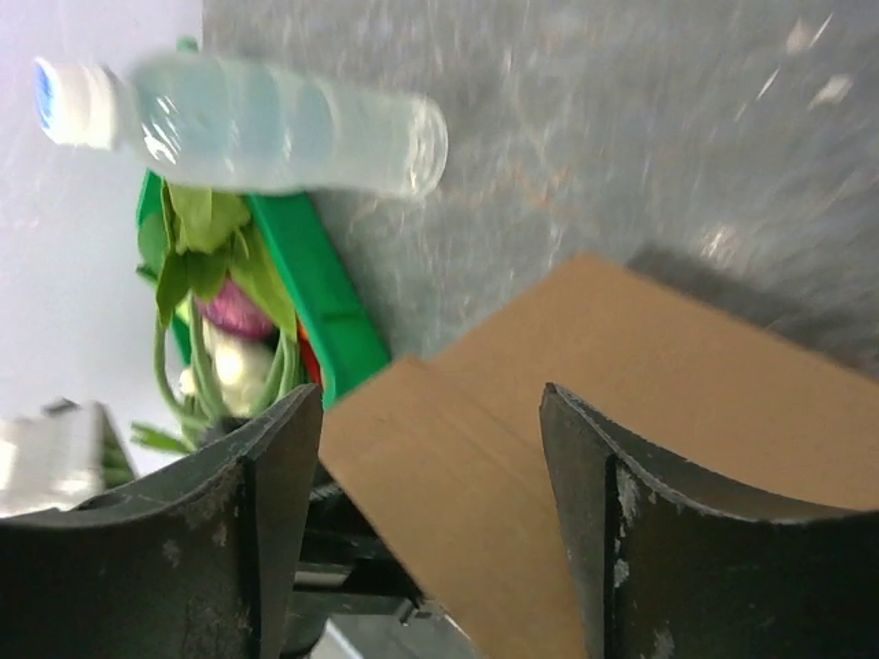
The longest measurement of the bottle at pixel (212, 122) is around 8 inches.
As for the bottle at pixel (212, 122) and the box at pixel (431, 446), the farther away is the bottle.
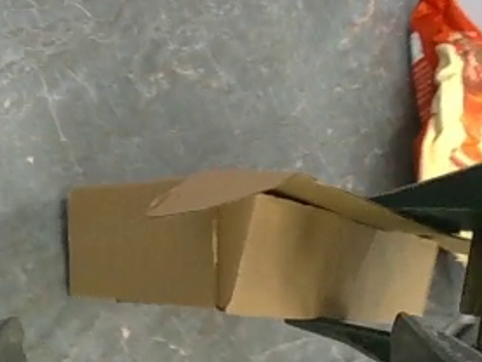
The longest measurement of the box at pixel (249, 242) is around 8 inches.
